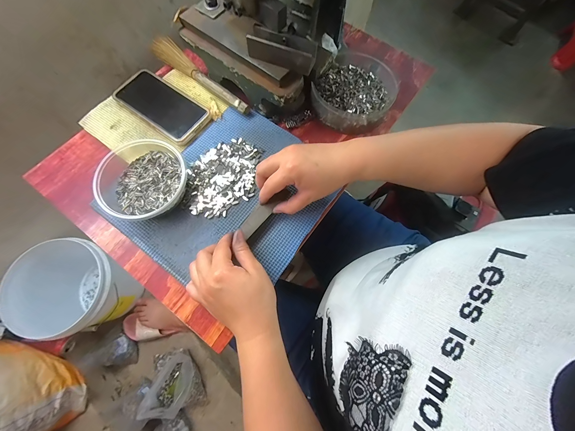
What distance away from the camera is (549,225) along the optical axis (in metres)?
0.20

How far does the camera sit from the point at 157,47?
0.44 m

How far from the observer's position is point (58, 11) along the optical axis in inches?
16.81

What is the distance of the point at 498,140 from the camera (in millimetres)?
288

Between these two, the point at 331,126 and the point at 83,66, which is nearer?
the point at 331,126

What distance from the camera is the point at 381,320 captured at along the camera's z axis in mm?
228

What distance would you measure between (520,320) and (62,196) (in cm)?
54.3

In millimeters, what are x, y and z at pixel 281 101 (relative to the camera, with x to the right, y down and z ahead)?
(-8, -163, 348)

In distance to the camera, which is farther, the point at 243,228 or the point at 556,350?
the point at 243,228

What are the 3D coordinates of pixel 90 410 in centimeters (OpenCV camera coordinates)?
(-55.6, 55.2, 69.0)

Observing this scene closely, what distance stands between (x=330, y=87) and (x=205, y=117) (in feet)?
0.70

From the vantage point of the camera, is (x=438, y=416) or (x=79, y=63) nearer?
(x=438, y=416)

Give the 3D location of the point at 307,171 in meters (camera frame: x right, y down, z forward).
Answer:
(0.023, -0.050, 0.278)

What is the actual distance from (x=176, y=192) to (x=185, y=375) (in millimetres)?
720

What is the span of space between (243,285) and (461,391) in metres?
0.19

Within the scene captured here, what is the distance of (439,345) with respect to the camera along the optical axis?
182mm

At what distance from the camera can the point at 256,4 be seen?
0.31 m

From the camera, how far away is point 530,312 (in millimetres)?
167

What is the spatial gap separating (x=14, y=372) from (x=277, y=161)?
826 mm

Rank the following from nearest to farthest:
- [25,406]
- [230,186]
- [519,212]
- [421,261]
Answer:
[421,261]
[519,212]
[230,186]
[25,406]

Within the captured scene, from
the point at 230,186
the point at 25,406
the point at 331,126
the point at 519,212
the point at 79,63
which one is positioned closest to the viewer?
the point at 519,212

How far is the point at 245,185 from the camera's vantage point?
0.36 m

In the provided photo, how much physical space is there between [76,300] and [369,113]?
1.12 metres
